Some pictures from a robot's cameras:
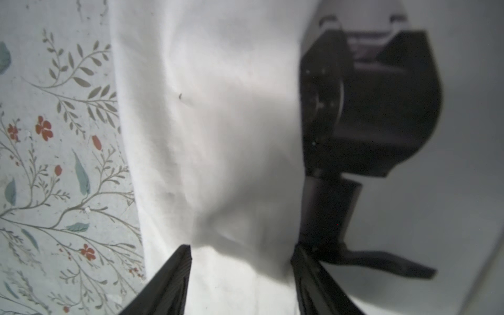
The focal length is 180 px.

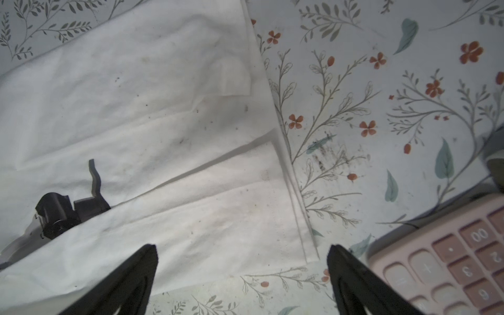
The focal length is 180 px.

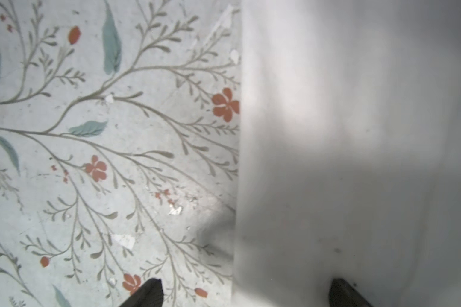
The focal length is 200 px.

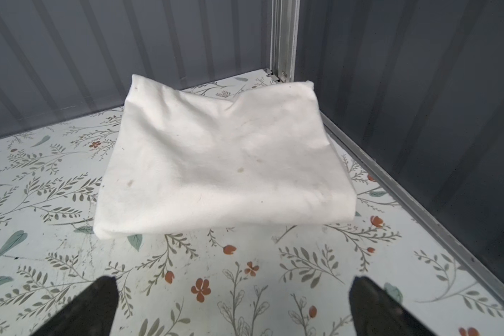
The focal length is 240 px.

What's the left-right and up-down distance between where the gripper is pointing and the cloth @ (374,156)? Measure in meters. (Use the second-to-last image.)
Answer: 0.053 meters right; 0.057 meters up
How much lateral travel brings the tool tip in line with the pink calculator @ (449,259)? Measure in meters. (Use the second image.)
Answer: 0.161 meters right
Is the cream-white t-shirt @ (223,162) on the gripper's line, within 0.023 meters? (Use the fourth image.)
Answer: no
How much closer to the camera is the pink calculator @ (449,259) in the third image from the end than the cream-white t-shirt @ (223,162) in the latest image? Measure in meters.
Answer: 0.127 meters
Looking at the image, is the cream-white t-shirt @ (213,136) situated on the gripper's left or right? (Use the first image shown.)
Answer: left
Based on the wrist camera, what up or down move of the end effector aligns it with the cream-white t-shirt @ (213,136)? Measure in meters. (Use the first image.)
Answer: 0.054 meters up
